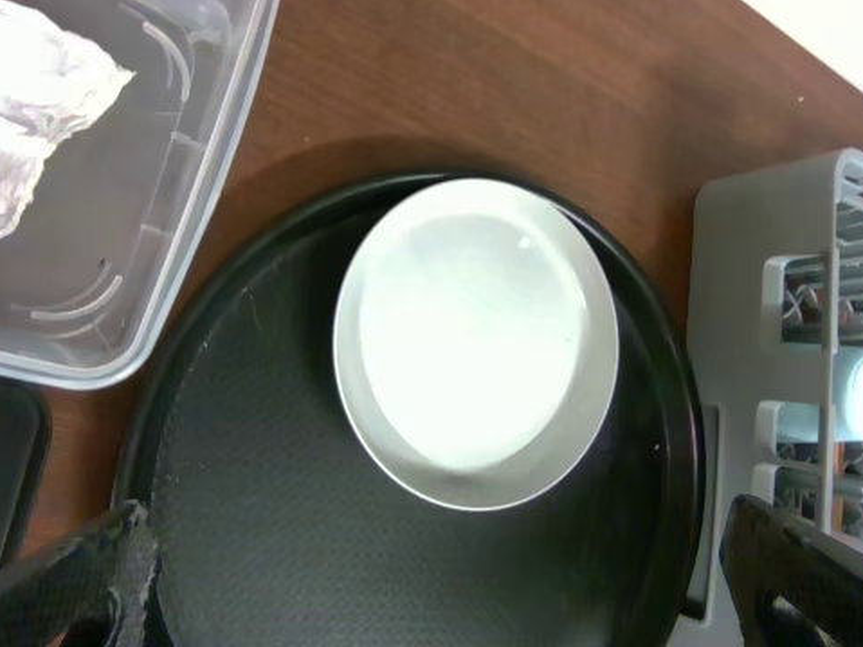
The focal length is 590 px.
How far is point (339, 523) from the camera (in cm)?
30.9
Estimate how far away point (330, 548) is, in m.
0.30
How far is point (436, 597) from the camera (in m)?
0.33
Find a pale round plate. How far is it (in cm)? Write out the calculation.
Pixel: (476, 341)
Endpoints: (476, 181), (476, 510)
Size in the image = 510 − 181 = 329 px
Actual size ≈ 18.9 cm
Depth = focal length × actual size / size in the image = 590 × 18.9 / 329 = 33.9 cm
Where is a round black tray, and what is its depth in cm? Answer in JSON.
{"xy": [227, 485], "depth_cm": 28.4}
